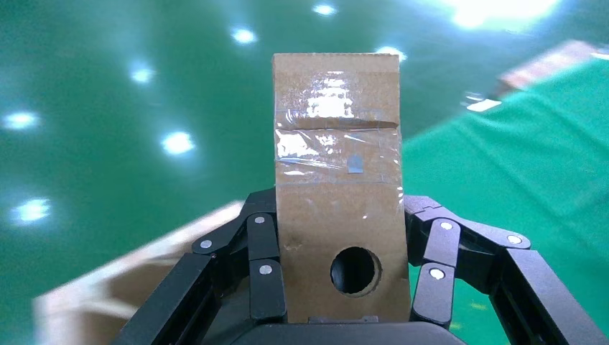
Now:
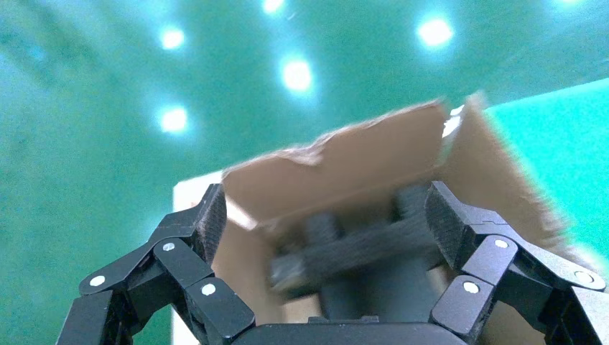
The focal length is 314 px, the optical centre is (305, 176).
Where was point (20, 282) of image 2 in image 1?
out of view
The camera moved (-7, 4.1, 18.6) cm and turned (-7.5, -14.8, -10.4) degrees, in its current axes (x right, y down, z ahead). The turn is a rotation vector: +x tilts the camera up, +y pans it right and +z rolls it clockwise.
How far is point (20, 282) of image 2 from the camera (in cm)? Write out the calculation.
Same point in image 1: out of view, so can't triangulate
Depth by eye ≈ 43.6 cm
